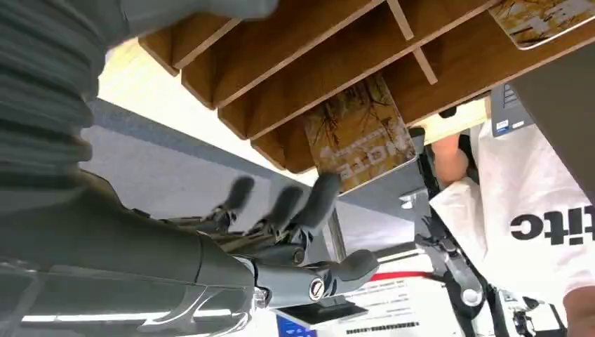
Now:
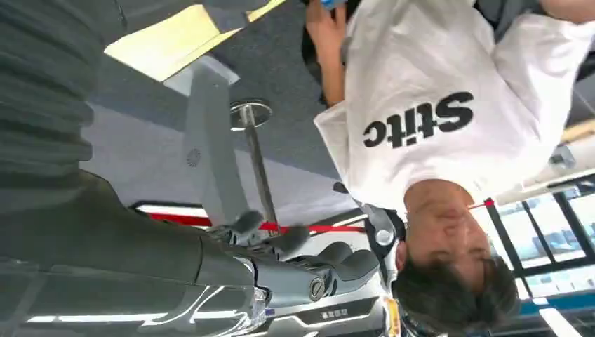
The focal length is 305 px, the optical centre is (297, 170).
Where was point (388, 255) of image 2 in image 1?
[476, 317]
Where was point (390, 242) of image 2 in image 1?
[478, 303]
